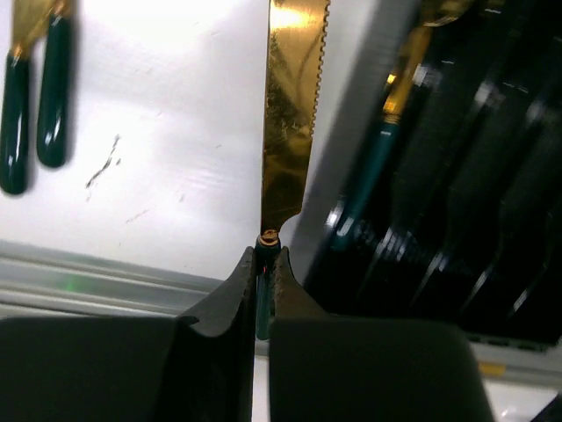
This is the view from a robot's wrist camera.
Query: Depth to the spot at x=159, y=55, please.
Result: 18.4 cm
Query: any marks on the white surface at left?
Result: Yes, there are thin dark scratch-like marks on it.
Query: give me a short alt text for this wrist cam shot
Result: Gripper holding a gold serrated knife
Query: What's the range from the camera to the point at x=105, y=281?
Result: 24.6 cm
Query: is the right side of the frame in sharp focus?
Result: No, it's blurry.
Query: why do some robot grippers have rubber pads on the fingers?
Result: Rubber adds friction and a bit of give, so objects are less likely to slip or get damaged.
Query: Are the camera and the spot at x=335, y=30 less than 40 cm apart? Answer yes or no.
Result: Yes
